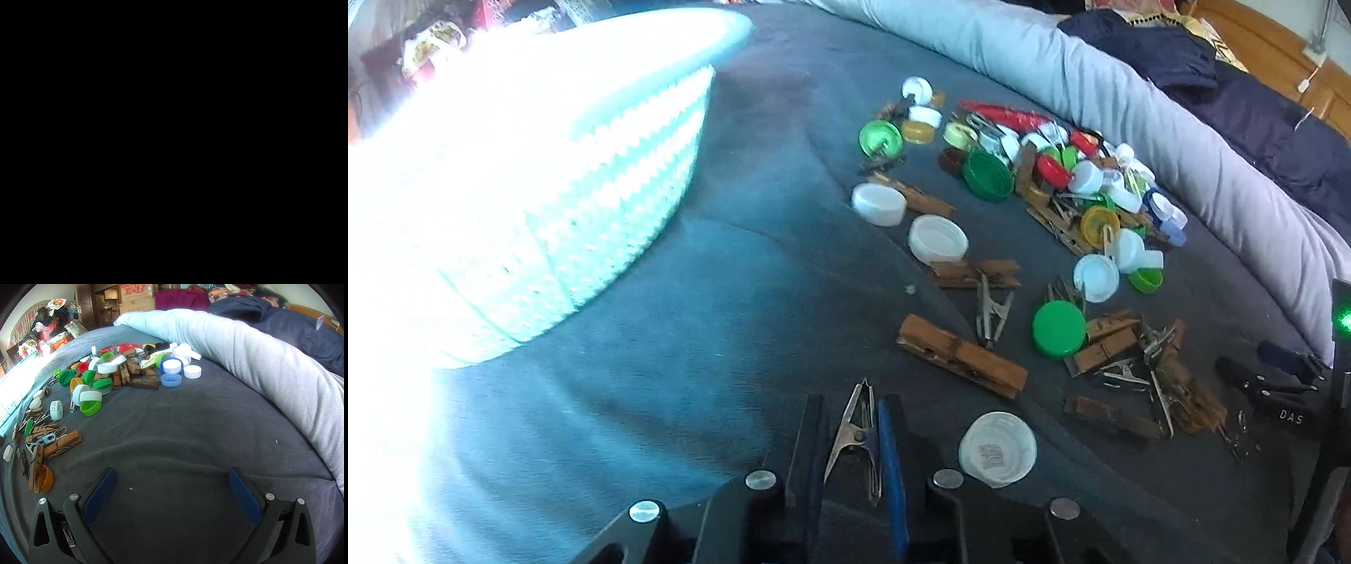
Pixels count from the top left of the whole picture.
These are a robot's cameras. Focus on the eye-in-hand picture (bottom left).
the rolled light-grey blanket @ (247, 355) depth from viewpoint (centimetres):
15.9
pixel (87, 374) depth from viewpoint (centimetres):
16.3
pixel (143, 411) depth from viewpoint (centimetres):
15.1
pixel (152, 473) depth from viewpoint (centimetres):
10.4
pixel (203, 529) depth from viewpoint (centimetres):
7.5
